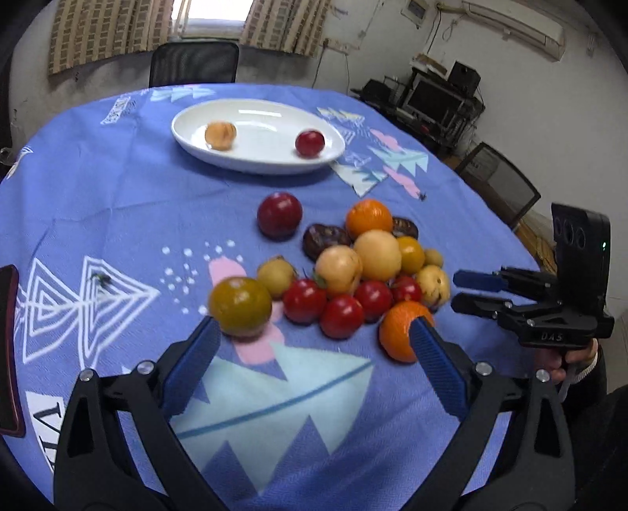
<question>how far apart the blue patterned tablecloth @ x=118, y=197 and the point at x=323, y=265
Report lengths in mm.</question>
<answer>roughly 220 millimeters</answer>
<question>Not the pixel distance, the real one: how far is the bright orange mandarin @ x=400, y=332 from the greenish-yellow tomato @ x=240, y=307? Report lengths in mm.</question>
<answer>roughly 105 millimeters</answer>
<question>What distance is the blue patterned tablecloth @ x=118, y=197 from the camera at? Report lengths in mm.</question>
<answer>roughly 184 millimeters</answer>
<question>The point at x=189, y=372 closer than the greenish-yellow tomato @ x=240, y=307? Answer yes or no.</question>
<answer>yes</answer>
<question>Seen from the camera, which is farther off, the point at x=482, y=220 or the point at x=323, y=265?</question>
<answer>the point at x=482, y=220</answer>
